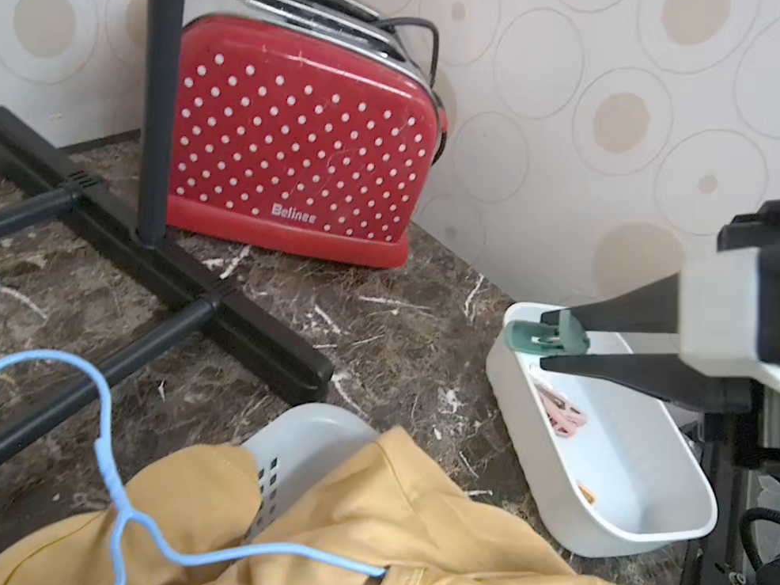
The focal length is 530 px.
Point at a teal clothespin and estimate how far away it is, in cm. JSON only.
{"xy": [530, 336], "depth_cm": 25.8}
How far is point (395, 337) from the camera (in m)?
0.552
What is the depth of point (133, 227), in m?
0.454
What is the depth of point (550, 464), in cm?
45.4
